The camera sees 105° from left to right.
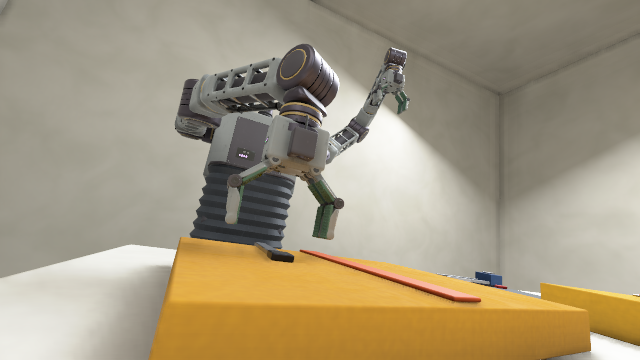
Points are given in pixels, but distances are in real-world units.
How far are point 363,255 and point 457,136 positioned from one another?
188.5 centimetres

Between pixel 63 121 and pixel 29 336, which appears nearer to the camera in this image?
pixel 29 336

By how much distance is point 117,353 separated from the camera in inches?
4.74

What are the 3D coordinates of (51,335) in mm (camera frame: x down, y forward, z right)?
(80, 126, -139)

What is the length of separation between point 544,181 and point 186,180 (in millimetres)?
3527

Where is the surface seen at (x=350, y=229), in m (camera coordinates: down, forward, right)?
(0.451, 2.233, 0.278)

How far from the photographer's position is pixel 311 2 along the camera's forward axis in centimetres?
245.5

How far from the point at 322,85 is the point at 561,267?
3240 millimetres

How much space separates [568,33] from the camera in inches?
92.89

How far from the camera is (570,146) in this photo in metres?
2.522

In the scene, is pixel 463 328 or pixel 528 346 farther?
pixel 528 346

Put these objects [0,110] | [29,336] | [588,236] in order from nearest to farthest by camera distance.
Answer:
[29,336], [0,110], [588,236]

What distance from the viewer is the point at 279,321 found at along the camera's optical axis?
0.106 meters

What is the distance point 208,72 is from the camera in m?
1.977

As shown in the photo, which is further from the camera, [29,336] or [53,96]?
[53,96]

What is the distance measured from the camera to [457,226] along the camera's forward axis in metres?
2.726

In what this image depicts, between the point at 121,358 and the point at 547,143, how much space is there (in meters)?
3.722

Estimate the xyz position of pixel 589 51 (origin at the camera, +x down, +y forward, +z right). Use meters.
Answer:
(-1.316, 2.509, 2.761)

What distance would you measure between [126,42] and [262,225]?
6.388ft

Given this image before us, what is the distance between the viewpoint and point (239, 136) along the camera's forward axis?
940 mm

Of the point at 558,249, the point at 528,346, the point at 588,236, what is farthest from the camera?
the point at 558,249

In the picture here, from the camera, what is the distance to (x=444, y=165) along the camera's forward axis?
2.794m

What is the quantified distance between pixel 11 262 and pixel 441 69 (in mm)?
4086
